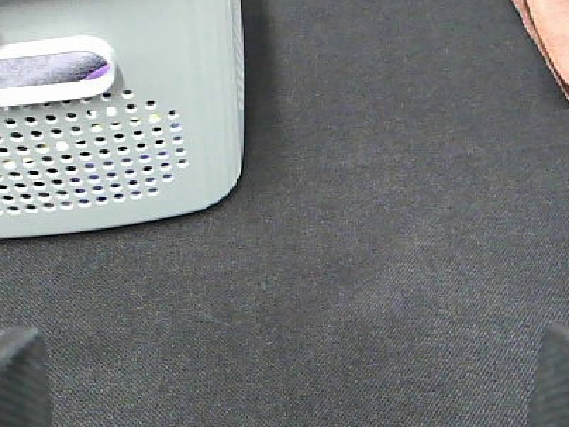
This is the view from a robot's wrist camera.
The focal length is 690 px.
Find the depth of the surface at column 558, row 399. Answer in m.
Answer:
0.107
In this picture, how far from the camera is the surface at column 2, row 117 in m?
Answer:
0.341
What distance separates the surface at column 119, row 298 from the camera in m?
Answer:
0.403
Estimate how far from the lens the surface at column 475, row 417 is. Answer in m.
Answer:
0.355
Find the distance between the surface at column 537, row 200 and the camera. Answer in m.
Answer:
0.439
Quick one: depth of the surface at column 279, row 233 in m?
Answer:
0.427
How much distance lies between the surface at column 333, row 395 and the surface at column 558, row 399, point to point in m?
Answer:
0.266
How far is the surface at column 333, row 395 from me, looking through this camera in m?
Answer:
0.364
